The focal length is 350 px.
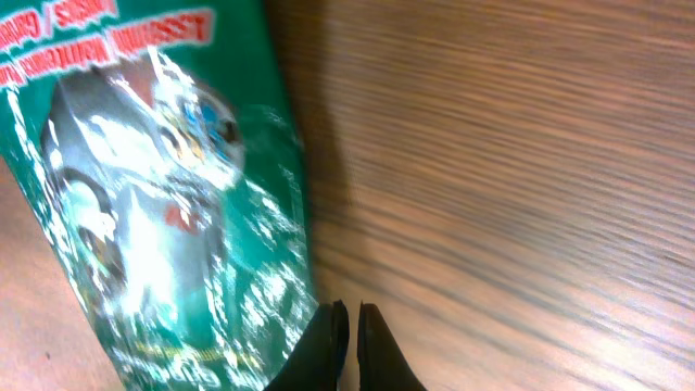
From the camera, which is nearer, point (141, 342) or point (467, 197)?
point (467, 197)

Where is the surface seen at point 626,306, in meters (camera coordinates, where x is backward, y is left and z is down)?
(-0.096, -0.078, 0.031)

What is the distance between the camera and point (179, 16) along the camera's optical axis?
87 mm

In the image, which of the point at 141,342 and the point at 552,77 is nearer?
the point at 552,77

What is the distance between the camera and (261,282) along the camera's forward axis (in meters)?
0.128

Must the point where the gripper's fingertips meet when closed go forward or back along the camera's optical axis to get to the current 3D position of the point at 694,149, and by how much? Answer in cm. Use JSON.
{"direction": "back", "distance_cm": 1.7}

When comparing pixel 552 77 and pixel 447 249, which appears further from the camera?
pixel 447 249

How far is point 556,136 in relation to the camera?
8.6 centimetres

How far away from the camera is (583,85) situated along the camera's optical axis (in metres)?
0.080

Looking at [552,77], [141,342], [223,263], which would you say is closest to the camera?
[552,77]

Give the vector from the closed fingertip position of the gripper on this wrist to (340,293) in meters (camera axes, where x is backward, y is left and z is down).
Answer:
(-0.032, 0.001, 0.001)

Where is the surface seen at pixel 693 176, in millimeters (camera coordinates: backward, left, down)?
(-80, -80, -4)

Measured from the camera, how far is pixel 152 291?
142 mm

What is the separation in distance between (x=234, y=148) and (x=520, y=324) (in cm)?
10.3

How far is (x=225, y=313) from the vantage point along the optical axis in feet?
0.453

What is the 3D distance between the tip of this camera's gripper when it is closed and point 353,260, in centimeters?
2.8

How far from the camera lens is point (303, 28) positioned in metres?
0.095

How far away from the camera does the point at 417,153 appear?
9.9cm

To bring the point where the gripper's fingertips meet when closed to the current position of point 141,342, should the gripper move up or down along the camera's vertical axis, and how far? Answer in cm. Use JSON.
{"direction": "down", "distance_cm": 3.3}

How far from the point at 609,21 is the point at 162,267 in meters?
0.154

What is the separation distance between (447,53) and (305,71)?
3.9 cm

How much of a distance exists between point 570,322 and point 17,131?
0.197 metres

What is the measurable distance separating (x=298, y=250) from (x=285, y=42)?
65 millimetres

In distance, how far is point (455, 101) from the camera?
90mm

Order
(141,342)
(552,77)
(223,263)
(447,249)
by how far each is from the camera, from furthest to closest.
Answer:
(141,342) > (223,263) > (447,249) > (552,77)

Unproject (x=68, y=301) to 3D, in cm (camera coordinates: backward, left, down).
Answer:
(-19.2, 15.2, 5.9)

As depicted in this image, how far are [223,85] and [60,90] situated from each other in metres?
0.058
